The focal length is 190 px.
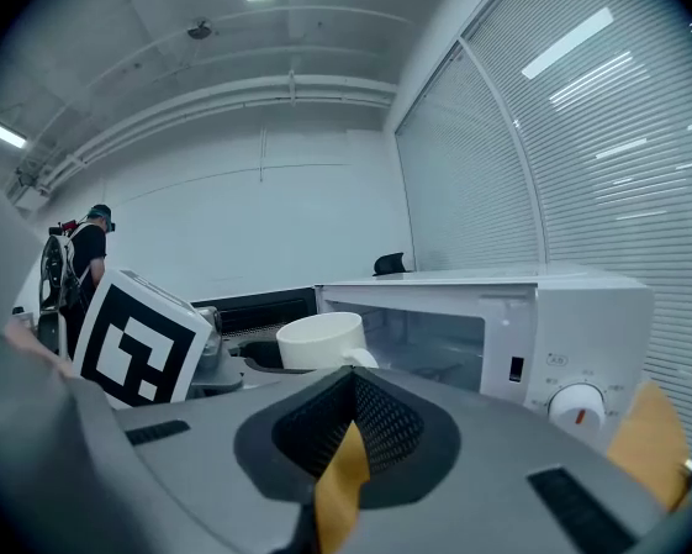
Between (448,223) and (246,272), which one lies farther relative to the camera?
(246,272)

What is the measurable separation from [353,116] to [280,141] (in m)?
0.973

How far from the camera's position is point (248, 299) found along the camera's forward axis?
0.314 metres

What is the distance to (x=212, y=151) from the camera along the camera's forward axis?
5.568 feet

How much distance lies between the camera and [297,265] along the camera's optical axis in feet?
5.983

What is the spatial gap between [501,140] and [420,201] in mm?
878

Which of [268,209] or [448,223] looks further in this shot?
[268,209]

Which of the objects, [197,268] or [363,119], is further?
[363,119]

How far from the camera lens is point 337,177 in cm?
190.2

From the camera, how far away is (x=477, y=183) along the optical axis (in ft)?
2.907

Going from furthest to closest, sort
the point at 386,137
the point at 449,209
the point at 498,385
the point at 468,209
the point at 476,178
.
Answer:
the point at 386,137 > the point at 449,209 > the point at 468,209 > the point at 476,178 > the point at 498,385

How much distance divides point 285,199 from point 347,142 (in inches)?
39.76

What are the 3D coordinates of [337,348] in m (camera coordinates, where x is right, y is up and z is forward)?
(-0.007, -0.056, 0.140)

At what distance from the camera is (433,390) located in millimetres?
71

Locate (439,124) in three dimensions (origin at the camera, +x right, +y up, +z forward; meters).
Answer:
(0.680, 1.137, 1.059)

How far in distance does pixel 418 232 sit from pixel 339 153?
1.281m

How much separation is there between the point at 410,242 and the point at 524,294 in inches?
67.89

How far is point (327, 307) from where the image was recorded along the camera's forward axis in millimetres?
377

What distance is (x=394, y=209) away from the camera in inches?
77.37

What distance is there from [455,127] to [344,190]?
48.25 inches

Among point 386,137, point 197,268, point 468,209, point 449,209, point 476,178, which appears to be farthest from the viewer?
point 386,137

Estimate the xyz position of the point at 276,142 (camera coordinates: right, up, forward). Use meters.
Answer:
(-0.799, 1.541, 1.813)

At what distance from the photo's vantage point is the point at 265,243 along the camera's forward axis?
1783mm
